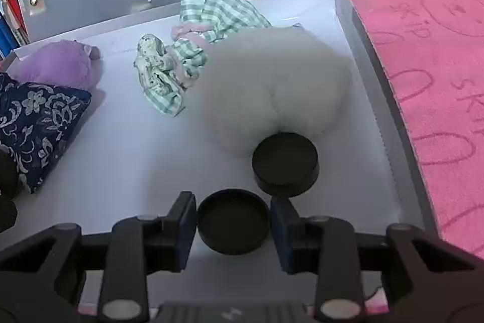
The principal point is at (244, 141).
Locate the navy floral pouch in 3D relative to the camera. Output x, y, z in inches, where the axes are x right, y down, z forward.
(-5.6, 0.2, 9.0)
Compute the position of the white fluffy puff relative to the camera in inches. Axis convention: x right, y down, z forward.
(0.7, -0.6, 7.6)
